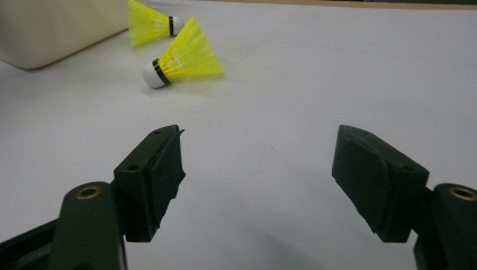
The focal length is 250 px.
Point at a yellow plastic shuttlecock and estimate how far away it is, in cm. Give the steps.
Location: (189, 60)
Edge pixels: (144, 79), (208, 44)
Size in the image = √((208 - 144)² + (79 - 44)²) = 73 px
Real size ≈ 7.5 cm
Depth = focal length · real size / size in the image = 250 · 7.5 / 73 = 25.7 cm
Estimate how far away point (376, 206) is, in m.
0.08
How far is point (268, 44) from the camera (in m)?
0.31
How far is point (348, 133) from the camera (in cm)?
9.4
